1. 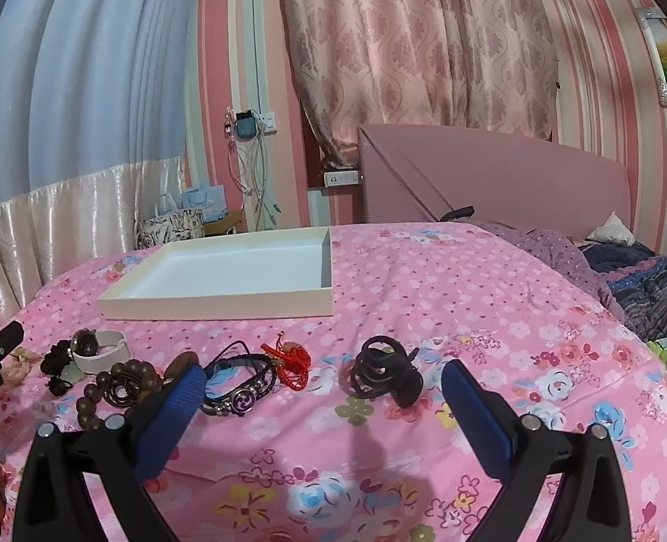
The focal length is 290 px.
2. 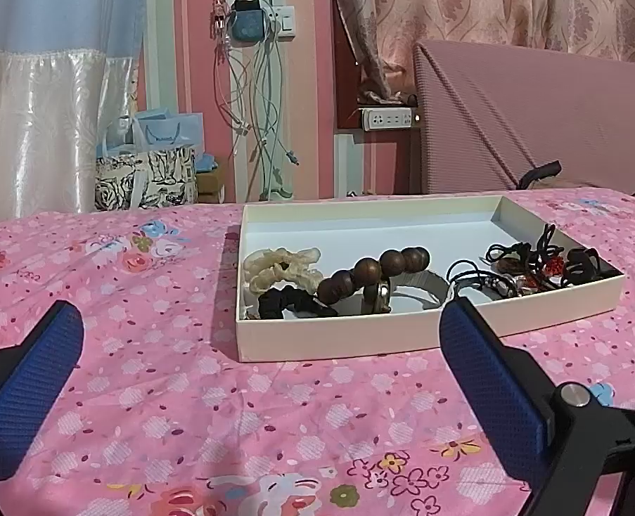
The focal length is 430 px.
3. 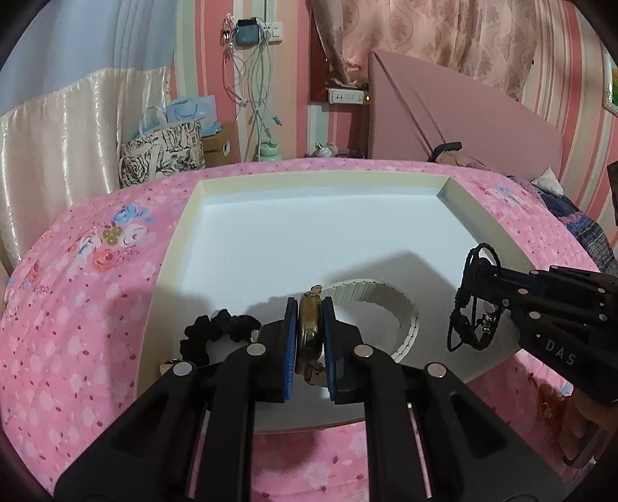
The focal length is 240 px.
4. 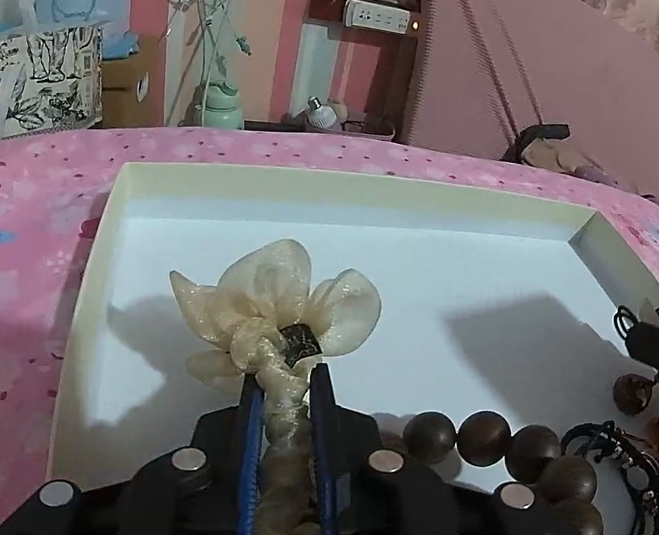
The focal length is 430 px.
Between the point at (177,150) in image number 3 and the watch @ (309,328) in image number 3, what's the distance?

0.58 m

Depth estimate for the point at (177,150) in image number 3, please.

0.50 m

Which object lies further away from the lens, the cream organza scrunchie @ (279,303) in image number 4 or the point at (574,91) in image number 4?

The point at (574,91) in image number 4

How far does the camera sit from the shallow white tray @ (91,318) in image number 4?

0.13 m

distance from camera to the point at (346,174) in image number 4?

0.22 m

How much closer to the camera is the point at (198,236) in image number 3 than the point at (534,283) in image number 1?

0.11 m

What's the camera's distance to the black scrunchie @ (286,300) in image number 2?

0.33 m

